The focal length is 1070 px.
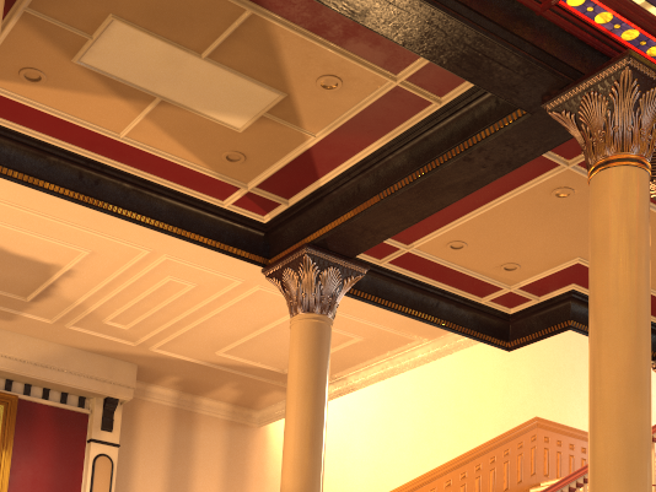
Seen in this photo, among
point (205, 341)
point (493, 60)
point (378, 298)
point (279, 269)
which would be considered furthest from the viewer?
point (205, 341)

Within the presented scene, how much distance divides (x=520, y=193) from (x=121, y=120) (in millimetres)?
3087

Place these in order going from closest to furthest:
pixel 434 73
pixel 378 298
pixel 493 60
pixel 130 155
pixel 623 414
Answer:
1. pixel 623 414
2. pixel 493 60
3. pixel 434 73
4. pixel 130 155
5. pixel 378 298

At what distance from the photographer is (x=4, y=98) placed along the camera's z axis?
25.9 feet

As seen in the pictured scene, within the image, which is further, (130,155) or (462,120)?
(130,155)

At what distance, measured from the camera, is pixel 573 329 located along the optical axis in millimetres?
10450

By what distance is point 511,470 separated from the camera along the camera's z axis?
1723 cm

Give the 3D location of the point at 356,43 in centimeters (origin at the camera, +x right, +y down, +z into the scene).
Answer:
(15, -122, 722)

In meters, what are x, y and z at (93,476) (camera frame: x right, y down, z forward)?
(-2.77, 2.68, 12.44)

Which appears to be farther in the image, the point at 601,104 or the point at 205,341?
the point at 205,341

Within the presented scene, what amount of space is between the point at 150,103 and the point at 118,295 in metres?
3.70

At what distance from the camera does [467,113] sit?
7.71 metres

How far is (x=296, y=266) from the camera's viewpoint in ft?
29.9

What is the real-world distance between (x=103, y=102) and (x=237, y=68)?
1.06 meters

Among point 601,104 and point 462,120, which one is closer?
point 601,104

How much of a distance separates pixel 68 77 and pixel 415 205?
8.68 ft

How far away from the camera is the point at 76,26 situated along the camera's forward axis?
717 cm

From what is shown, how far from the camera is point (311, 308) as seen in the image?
9031 millimetres

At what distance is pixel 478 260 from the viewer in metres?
9.89

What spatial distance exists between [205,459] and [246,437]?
0.74m

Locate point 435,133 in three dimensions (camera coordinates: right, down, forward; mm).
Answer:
(729, -755, 7939)

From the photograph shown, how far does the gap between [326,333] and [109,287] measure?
2981mm

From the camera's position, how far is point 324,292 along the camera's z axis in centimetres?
909
